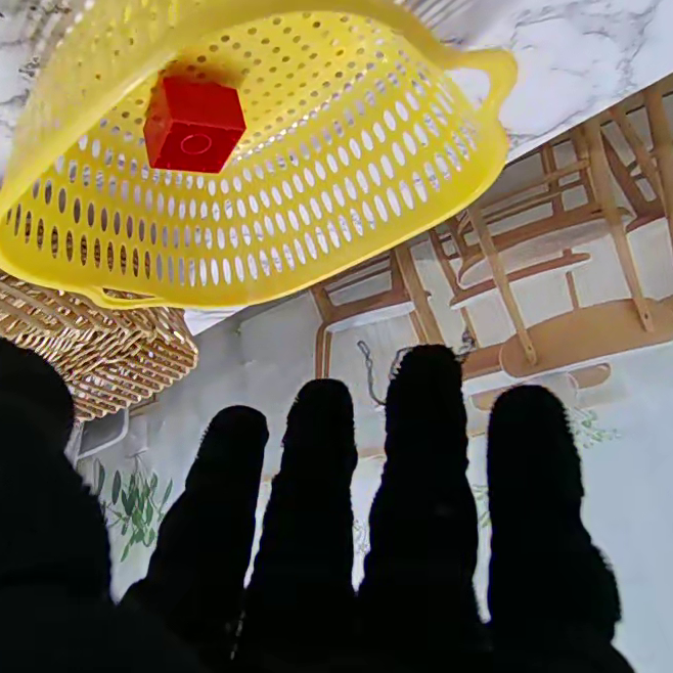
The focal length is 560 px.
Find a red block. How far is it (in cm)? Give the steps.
Position in the image: (194, 125)
Edges: (145, 120), (243, 131)
Size in pixels = √((243 - 145)² + (131 - 120)²) = 99 px
Physical size ≈ 4.0 cm
Distance = focal length × physical size / size in pixels = 560 × 4.0 / 99 = 22.6 cm
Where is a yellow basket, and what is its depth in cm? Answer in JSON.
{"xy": [371, 150], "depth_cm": 25.3}
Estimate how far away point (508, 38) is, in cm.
24.7
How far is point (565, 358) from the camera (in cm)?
62.2
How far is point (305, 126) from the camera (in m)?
0.258
